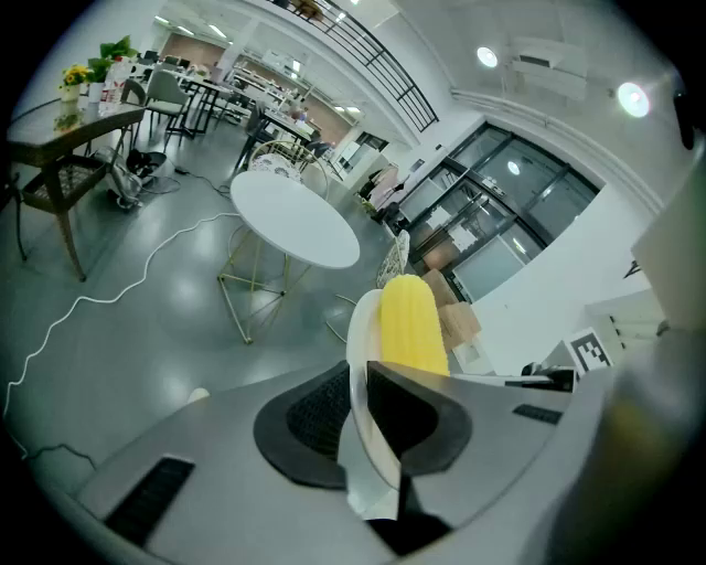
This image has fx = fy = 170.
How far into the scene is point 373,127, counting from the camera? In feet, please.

15.2

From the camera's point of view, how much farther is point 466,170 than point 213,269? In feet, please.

7.8

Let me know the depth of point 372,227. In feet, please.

12.0

